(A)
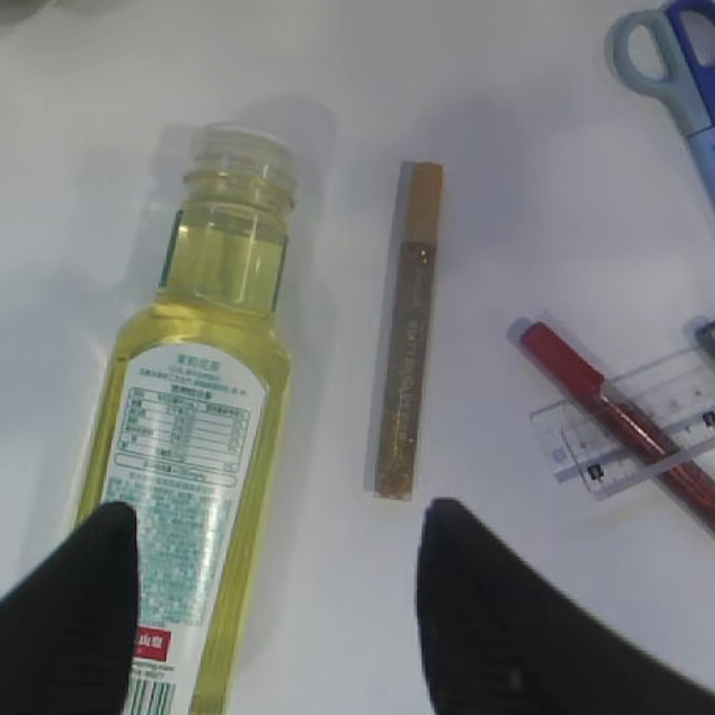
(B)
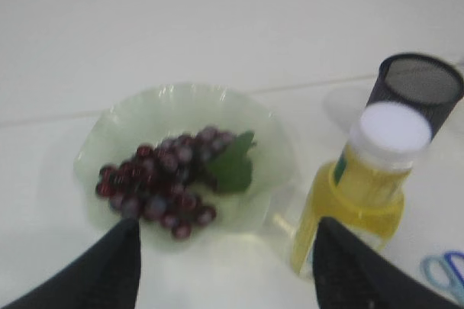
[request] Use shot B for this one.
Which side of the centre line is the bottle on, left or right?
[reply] Right.
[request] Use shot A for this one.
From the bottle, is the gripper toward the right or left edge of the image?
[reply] Right.
